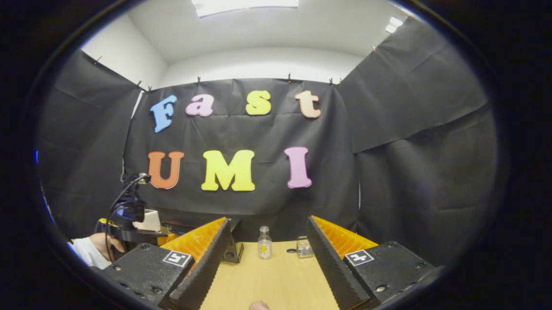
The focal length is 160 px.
farther item, point (384, 189) vs point (298, 154): point (298, 154)
3D distance between point (284, 249) and point (332, 198): 509 mm
point (335, 71) behind point (372, 86) (depth): 999 mm
less depth (point (284, 249) vs point (332, 198)): point (284, 249)
measured depth of point (253, 115): 1119 mm
